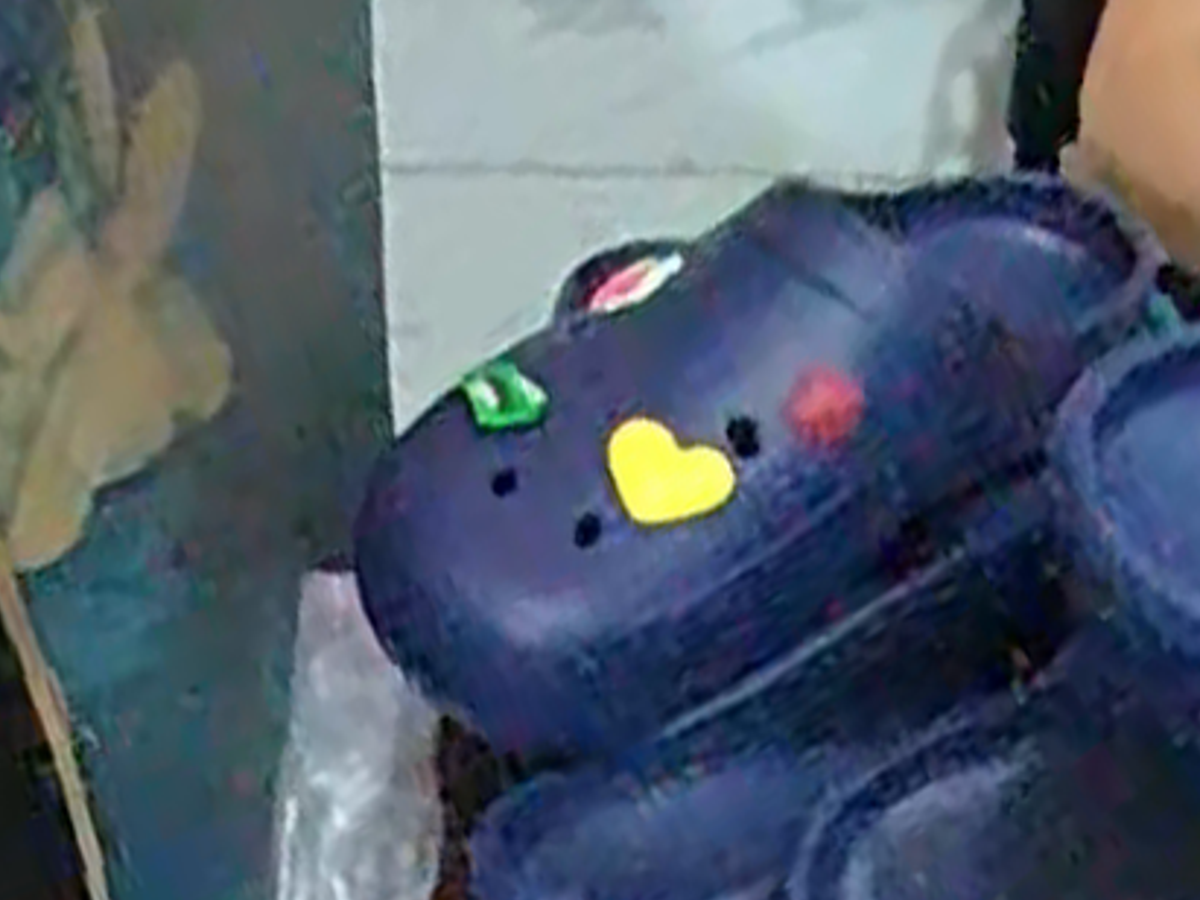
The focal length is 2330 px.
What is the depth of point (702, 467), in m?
0.614
